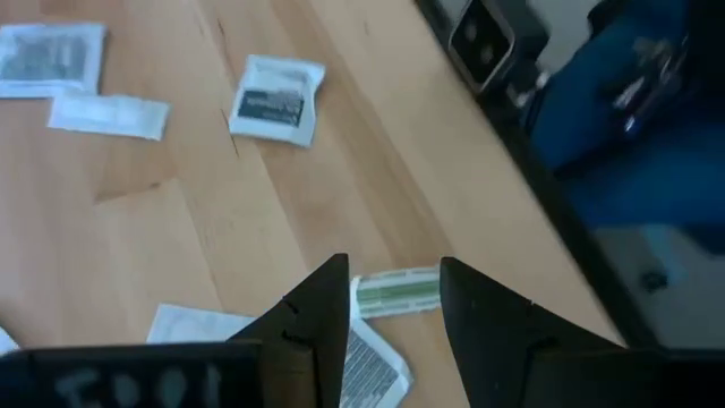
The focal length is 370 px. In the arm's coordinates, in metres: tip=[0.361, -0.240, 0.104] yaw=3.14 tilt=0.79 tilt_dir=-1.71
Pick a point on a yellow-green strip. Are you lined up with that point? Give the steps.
Yellow-green strip: at (395, 291)
Going straight down, the gripper lands at: (363, 314)
Gap right in the picture ≈ 0.017 m
Gap up in the picture ≈ 0.012 m
Picture right, in the arm's axes = (cos(yaw), sin(yaw)) = (cos(3.14), sin(3.14)) = (-1.000, 0.002)
Picture up, in the arm's axes = (-sin(yaw), cos(yaw)) = (-0.002, -1.000)
Move = gap right × picture right + gap up × picture up = 0.017 × (-1.000, 0.002) + 0.012 × (-0.002, -1.000) = (-0.017, -0.012) m
Target = tip + move = (0.361, -0.240) + (-0.017, -0.012) = (0.344, -0.252) m
Length of the move = √((-0.017)² + (-0.012)²) = 0.021 m
Lined up (within 0.02 m)? 0.021 ≥ 0.02, so no
